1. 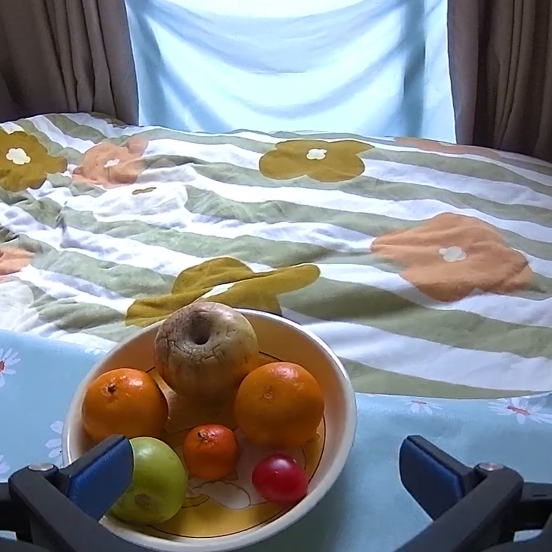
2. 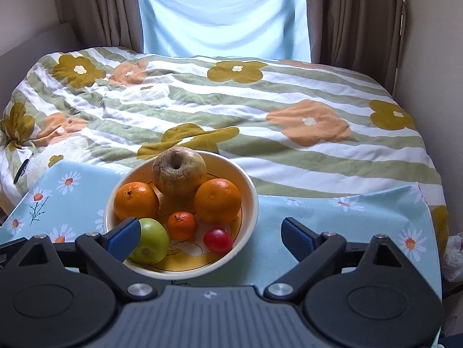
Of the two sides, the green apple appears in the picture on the left.
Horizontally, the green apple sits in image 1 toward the left.
